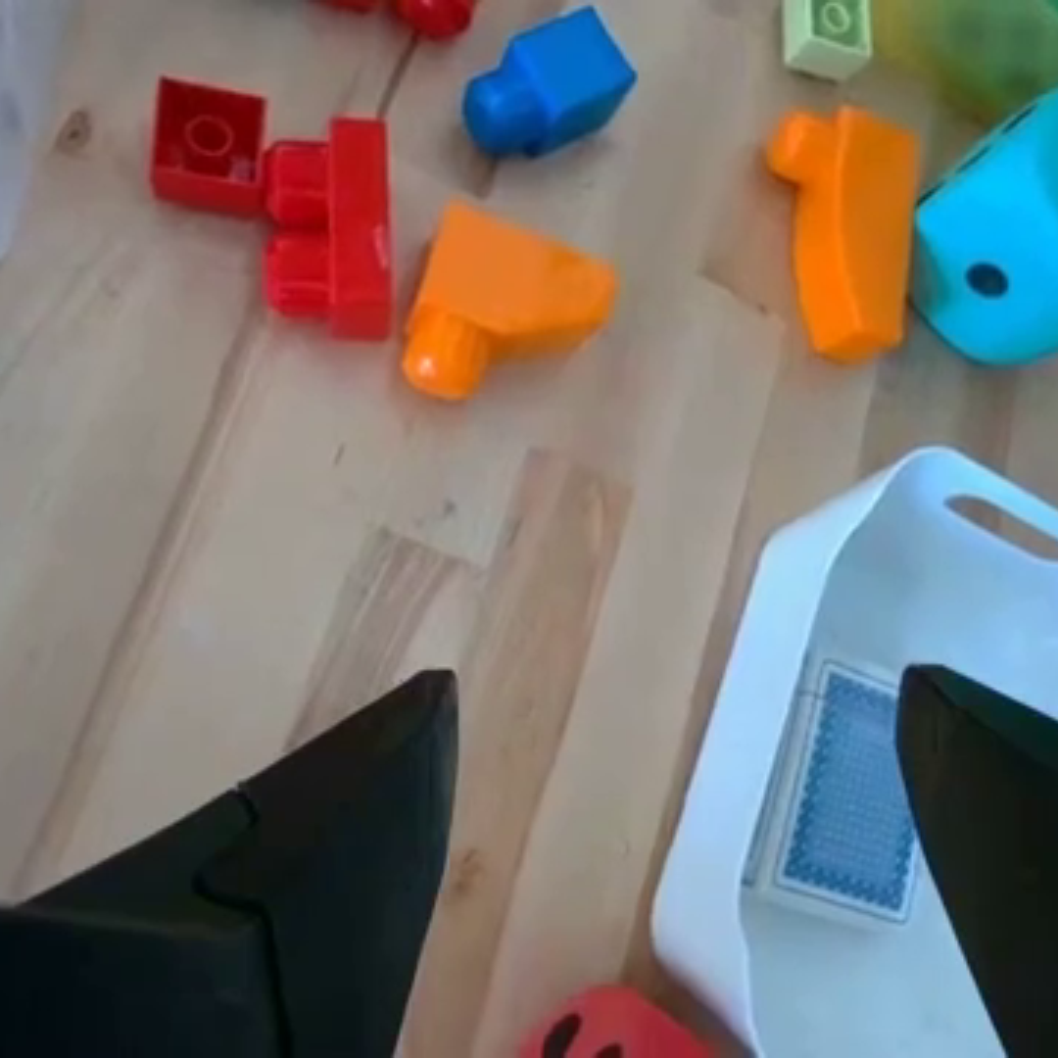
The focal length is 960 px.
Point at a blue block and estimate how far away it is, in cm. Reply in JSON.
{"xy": [542, 101], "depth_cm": 33.0}
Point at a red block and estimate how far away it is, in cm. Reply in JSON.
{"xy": [327, 177], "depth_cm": 29.8}
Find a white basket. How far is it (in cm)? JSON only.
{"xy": [894, 589], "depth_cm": 37.2}
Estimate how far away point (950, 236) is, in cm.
37.9
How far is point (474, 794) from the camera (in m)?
0.313
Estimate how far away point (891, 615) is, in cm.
37.0
